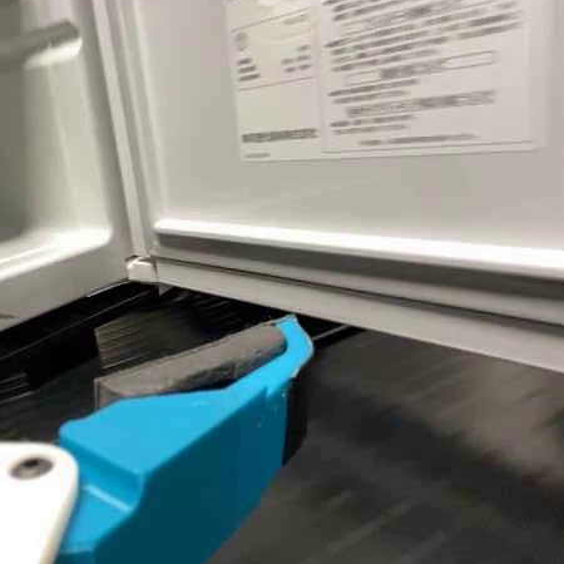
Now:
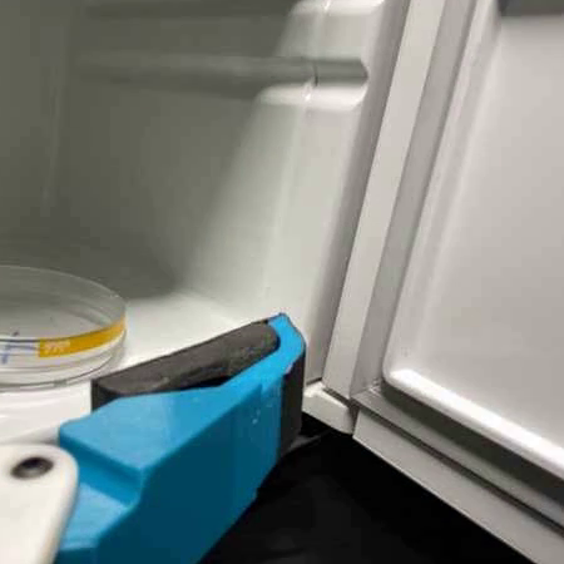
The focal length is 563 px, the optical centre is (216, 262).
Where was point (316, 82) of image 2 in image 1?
[52, 44]
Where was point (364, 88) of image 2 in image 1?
[79, 38]
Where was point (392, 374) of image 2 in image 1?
[156, 225]
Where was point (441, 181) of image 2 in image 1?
[137, 85]
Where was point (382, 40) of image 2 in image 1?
[77, 2]
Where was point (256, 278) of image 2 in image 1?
[67, 198]
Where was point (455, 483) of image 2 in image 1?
[208, 278]
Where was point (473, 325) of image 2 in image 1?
[183, 172]
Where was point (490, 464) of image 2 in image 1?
[216, 255]
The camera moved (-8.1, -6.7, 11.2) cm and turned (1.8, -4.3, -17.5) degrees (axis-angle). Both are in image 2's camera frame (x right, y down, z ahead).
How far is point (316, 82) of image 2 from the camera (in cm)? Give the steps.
In image 1: (52, 44)
Lens distortion: small
Without the rotation = (52, 44) rotated by (-1.8, 4.3, 17.5) degrees = (166, 35)
Shift in x = 166 - 316 = -150 px
Pixels from centre = 166 - 216 = -50 px
Depth = (focal length * move right - pixels from centre * move ahead) / shift = (563 * (-8.1) - (-50) * 11.2) / (-150) = (-4560.3 - (-560)) / (-150) = -4000.3 / (-150) = 26.7 cm
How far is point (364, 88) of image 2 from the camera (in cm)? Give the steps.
In image 1: (79, 38)
Lens distortion: small
Without the rotation = (79, 38) rotated by (-1.8, 4.3, 17.5) degrees = (193, 37)
Shift in x = 193 - 364 = -171 px
Pixels from centre = 193 - 216 = -23 px
Depth = (focal length * move right - pixels from centre * move ahead) / shift = (563 * (-8.1) - (-23) * 11.2) / (-171) = (-4560.3 - (-257.6)) / (-171) = -4302.7 / (-171) = 25.2 cm
